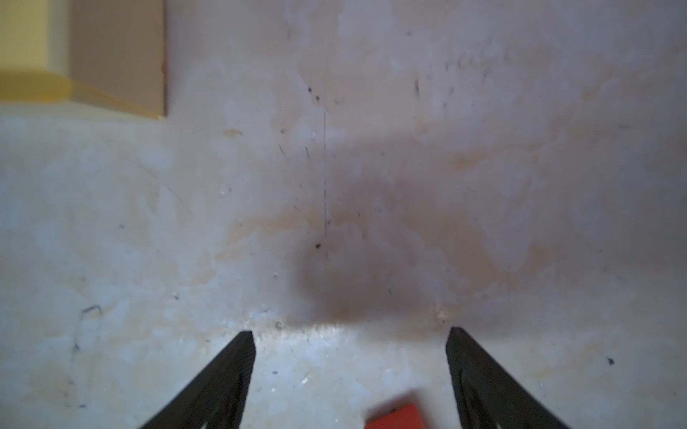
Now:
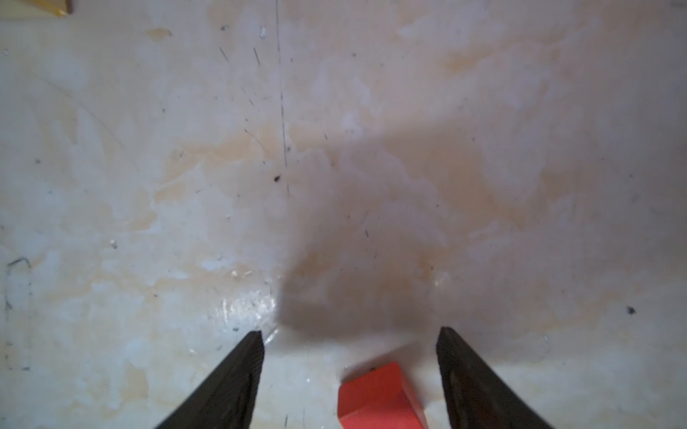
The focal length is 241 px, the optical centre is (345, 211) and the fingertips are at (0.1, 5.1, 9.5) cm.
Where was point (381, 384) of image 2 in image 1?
[400, 423]
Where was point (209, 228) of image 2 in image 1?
[259, 284]
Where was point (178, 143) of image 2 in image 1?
[239, 215]
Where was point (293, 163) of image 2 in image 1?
[332, 233]
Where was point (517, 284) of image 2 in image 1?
[515, 336]
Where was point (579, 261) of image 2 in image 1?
[565, 318]
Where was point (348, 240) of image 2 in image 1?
[374, 296]
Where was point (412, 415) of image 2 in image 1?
out of view
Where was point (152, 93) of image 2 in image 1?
[222, 177]
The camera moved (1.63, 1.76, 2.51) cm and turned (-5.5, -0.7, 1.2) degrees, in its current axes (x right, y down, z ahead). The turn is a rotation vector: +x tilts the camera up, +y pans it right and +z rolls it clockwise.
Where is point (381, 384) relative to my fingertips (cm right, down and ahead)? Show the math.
In image 1: (400, 423)
Lens distortion: small
Without the rotation = (400, 423) rotated by (5.5, 0.7, -1.2) degrees = (403, 384)
Disparity in x = 403 - 381 = 22 px
Pixels from centre = 403 - 345 = 58 px
Depth = (focal length * move right - pixels from centre * move ahead) / disparity = (241 * 1.63 - 58 * 2.51) / 22 = (392.83 - 145.58) / 22 = 247.25 / 22 = 11.2 cm
Right of the camera: about 1.7 cm
Down from the camera: about 7.5 cm
Offset = (right, down, depth) - fingertips = (1.7, 7.5, 11.2) - (0.1, 5.1, 9.5) = (1.6, 2.4, 1.7) cm
Between the fingers? no
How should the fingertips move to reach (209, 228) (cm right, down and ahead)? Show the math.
In image 1: (259, 284)
Lens distortion: small
Without the rotation = (259, 284) rotated by (5.5, 0.7, -1.2) degrees = (266, 261)
Disparity in x = 266 - 209 = 57 px
Pixels from centre = 266 - 345 = -79 px
Depth = (focal length * move right - pixels from centre * move ahead) / disparity = (241 * 1.63 - (-79) * 2.51) / 57 = (392.83 - (-198.29)) / 57 = 591.12 / 57 = 10.4 cm
Right of the camera = (x - centre x) * depth / focal length = (209 - 345) * 10.4 / 241 = -5.9 cm
Down from the camera = (y - centre y) * depth / focal length = (228 - 211) * 10.4 / 241 = 0.7 cm
Offset = (right, down, depth) - fingertips = (-5.9, 0.7, 10.4) - (0.1, 5.1, 9.5) = (-6.0, -4.4, 0.9) cm
Between the fingers? no
